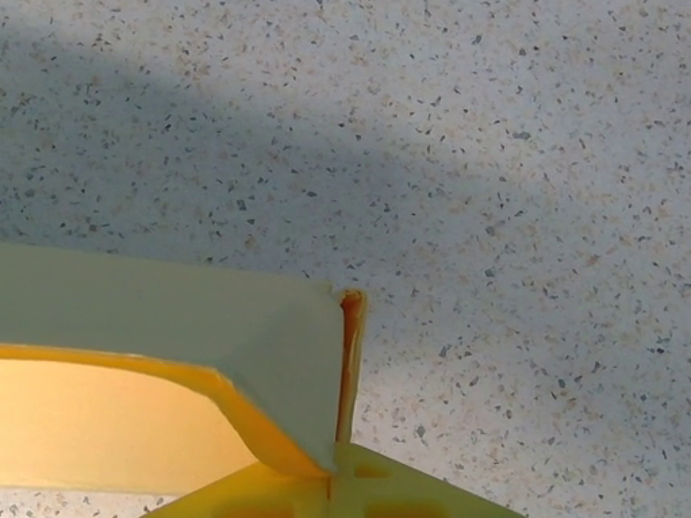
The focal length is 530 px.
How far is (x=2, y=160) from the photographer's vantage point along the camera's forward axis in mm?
205

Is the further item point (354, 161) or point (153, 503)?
point (354, 161)

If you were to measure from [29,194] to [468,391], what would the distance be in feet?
0.620

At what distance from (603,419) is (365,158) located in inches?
5.48

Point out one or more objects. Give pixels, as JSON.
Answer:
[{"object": "paper box", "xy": [89, 302]}]

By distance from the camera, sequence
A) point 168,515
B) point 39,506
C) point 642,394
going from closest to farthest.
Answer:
point 168,515
point 39,506
point 642,394

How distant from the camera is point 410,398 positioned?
20.2cm

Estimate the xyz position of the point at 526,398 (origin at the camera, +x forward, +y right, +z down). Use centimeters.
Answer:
(20.6, 7.0, 5.4)

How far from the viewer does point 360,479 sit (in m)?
0.076

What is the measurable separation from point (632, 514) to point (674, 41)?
20.2 centimetres

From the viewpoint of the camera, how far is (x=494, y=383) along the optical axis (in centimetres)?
20.6

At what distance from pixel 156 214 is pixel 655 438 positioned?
21.4 cm

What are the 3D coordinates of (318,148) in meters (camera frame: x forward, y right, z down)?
(0.218, -0.011, -0.045)

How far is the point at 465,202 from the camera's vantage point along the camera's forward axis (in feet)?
0.720

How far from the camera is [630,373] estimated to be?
0.212 meters

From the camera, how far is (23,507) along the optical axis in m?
0.181

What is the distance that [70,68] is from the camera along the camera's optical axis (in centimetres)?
21.5

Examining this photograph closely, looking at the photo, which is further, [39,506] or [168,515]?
[39,506]
